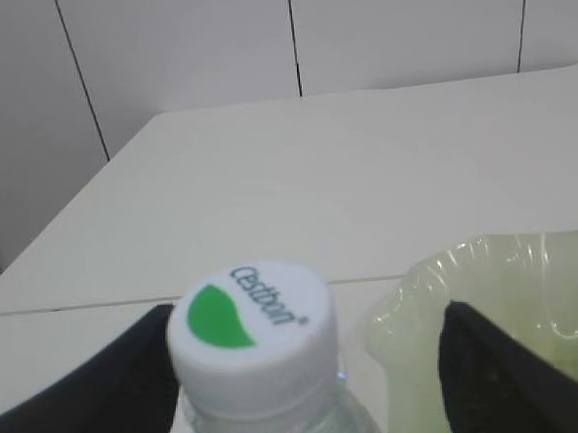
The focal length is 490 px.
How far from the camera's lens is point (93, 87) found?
3.046 feet

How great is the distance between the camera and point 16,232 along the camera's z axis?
1.10 m

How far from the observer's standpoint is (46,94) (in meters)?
0.94

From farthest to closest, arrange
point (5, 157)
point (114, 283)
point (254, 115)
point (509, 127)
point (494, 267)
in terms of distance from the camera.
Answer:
1. point (5, 157)
2. point (254, 115)
3. point (509, 127)
4. point (114, 283)
5. point (494, 267)

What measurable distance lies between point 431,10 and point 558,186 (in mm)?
477

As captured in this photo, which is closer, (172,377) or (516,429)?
(516,429)

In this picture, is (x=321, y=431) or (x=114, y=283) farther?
(x=114, y=283)

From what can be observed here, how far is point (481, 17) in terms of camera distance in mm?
839

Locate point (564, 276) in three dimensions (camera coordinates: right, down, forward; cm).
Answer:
(17.4, 3.8, 30.6)

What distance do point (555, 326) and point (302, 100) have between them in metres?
0.66

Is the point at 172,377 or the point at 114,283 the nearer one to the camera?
the point at 172,377

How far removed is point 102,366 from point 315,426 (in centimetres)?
4.0

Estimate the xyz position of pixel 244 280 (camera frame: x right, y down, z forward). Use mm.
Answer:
(-9, 13, 99)

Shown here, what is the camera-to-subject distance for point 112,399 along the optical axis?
0.274ft

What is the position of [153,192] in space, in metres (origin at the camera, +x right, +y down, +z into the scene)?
(-0.167, -0.030, 0.607)

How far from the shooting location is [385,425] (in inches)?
10.71

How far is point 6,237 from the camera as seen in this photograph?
1105mm

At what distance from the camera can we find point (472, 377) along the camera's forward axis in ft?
0.33

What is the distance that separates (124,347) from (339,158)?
54.9cm

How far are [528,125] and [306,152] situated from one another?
294 millimetres

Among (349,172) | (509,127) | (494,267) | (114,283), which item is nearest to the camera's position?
(494,267)

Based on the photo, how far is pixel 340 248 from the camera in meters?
0.44

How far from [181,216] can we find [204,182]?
0.09 m
